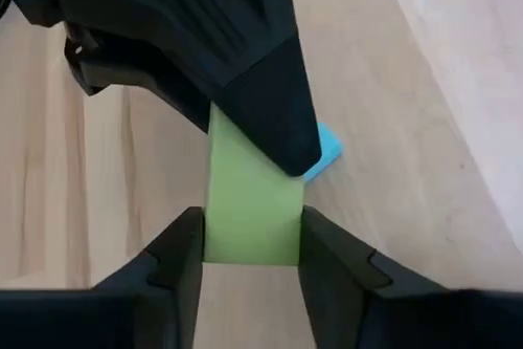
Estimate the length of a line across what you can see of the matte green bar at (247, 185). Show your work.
Physical span ≈ 2.8 cm
Opposite edges: (210, 183), (304, 188)
Span in the image = √((304 − 210)² + (188 − 183)²) = 94 px
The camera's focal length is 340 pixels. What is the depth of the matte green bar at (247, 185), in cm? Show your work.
Depth = focal length × physical span ÷ span in the image = 340 × 2.8 ÷ 94 = 10.1 cm
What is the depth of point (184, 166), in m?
0.222
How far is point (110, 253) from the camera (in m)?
0.231
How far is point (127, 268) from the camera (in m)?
0.067
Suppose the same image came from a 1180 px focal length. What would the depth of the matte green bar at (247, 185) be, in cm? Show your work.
Depth = focal length × physical span ÷ span in the image = 1180 × 2.8 ÷ 94 = 35.1 cm
